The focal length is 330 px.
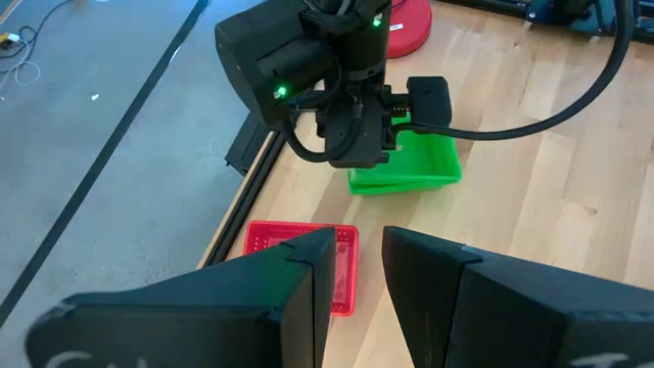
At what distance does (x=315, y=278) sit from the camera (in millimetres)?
70

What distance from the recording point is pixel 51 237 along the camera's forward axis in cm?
168.8

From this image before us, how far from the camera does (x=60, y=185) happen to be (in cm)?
179.9

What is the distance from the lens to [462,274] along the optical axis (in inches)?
2.51

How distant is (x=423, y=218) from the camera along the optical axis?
51.0 centimetres

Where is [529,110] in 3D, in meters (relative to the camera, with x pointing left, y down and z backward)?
(-0.331, -0.128, -0.544)

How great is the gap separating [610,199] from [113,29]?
272.8cm

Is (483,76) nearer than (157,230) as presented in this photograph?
Yes

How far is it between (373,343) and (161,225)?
4.773 feet

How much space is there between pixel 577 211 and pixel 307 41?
473 mm

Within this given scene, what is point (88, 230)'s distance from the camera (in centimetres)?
167.4

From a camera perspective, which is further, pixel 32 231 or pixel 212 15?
pixel 212 15

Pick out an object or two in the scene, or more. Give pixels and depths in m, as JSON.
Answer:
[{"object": "red basket", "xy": [343, 268], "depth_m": 0.489}]

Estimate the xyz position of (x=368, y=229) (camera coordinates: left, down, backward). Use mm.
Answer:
(-60, 65, -516)

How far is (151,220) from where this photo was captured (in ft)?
5.371

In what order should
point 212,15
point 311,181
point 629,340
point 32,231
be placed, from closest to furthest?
1. point 629,340
2. point 311,181
3. point 32,231
4. point 212,15

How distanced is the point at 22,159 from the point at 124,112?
642mm

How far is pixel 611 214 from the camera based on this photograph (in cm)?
47.3
